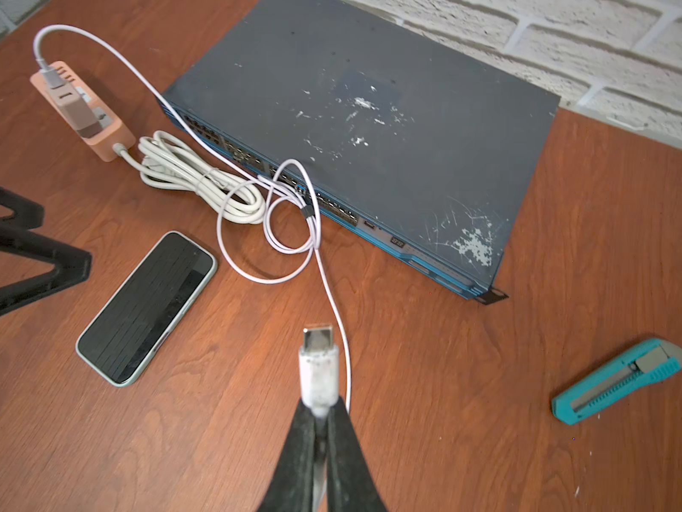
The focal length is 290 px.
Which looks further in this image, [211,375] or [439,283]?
[439,283]

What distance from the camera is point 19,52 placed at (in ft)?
1.36

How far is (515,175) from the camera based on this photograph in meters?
0.35

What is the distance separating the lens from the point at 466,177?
34.4 centimetres

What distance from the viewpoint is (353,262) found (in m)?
0.34

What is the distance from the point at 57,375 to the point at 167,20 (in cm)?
52.1

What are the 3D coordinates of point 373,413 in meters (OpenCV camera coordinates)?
(0.030, 0.146, 0.290)

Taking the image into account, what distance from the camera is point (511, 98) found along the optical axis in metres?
0.39

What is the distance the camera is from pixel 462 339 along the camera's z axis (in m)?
0.32

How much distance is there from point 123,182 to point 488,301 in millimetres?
463

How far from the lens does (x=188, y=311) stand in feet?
1.00

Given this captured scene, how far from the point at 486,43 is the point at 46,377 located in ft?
2.29

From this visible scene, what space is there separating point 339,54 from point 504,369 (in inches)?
16.60

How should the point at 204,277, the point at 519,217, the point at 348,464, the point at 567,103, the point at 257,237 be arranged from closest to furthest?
the point at 348,464, the point at 204,277, the point at 257,237, the point at 519,217, the point at 567,103

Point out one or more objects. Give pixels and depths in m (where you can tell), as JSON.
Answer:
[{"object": "phone", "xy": [146, 308], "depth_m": 0.292}, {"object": "teal utility knife", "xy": [618, 382], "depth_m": 0.315}, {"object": "thin white charging cable", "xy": [328, 293]}, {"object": "pink power strip", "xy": [114, 139], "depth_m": 0.346}]

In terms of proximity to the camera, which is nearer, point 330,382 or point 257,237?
point 330,382

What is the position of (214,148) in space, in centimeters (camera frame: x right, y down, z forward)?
(-17.3, -13.6, 37.8)

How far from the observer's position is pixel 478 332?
0.33 meters
